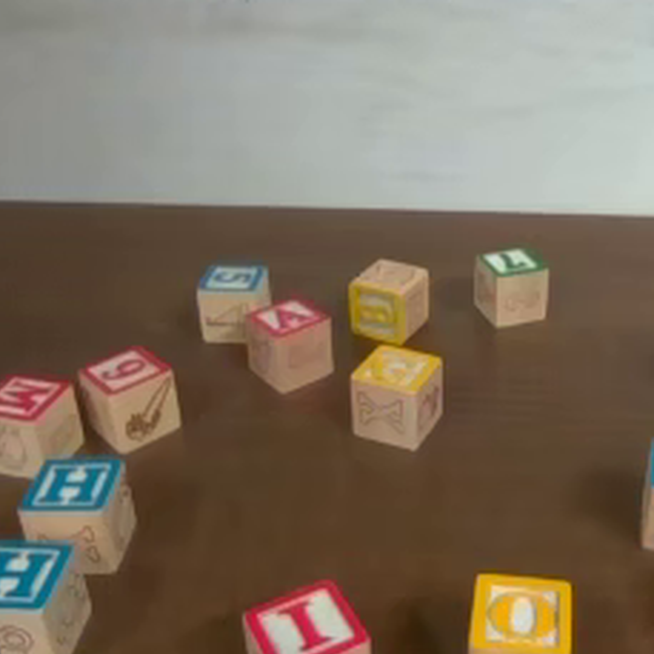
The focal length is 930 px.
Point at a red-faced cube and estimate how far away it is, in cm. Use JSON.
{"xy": [24, 421], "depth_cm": 38.2}
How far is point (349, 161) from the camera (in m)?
0.635
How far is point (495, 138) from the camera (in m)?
0.621
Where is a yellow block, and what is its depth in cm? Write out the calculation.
Pixel: (524, 604)
Edges: (472, 610), (569, 620)
Apparent size = √((569 - 472)² + (620 - 610)²) = 98 px
True size ≈ 3.0 cm
Depth = focal length × true size / apparent size = 930 × 3.0 / 98 = 28.5 cm
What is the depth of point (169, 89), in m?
0.618
